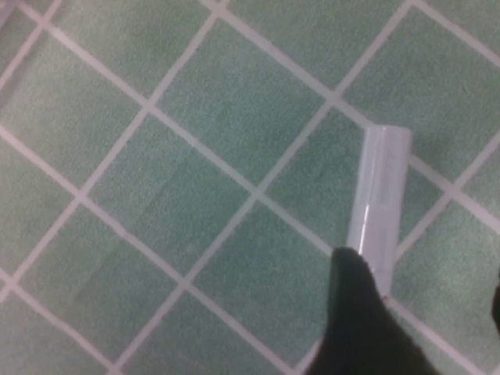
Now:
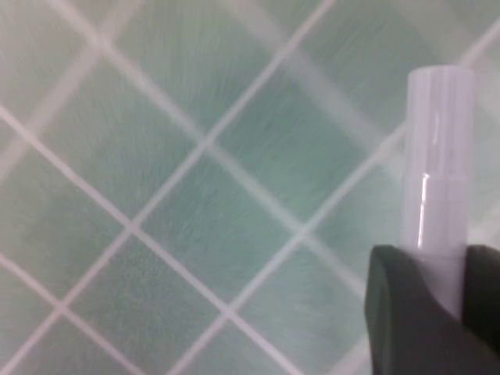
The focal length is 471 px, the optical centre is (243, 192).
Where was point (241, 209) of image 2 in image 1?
[298, 261]
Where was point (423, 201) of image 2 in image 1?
moved
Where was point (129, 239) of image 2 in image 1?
[182, 296]
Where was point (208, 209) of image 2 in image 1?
[264, 262]
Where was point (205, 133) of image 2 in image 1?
[255, 183]
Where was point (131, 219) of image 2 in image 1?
[184, 276]
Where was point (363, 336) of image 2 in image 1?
out of view
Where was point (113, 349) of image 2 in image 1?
out of view
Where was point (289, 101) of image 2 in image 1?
[345, 144]
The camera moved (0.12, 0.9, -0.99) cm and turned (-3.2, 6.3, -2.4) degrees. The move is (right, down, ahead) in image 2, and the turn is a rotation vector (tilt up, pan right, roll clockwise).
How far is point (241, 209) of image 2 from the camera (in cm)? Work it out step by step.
In image 1: (298, 261)
Lens distortion: small
Corrected for the turn = (298, 261) rotated by (3.2, -6.3, 2.4) degrees = (243, 235)
Shift in y = 235 - 209 = 26 px
Pixels from centre = 235 - 192 = 43 px
Depth = (focal length * move down - pixels from centre * move ahead) / shift = (471 * 0.9 - 43 * (-0.99)) / 26 = (423.9 - (-42.57)) / 26 = 466.47 / 26 = 17.9 cm
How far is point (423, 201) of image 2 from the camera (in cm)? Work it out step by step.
In image 1: it moved, so can't triangulate
Estimated depth ~ 10.4 cm
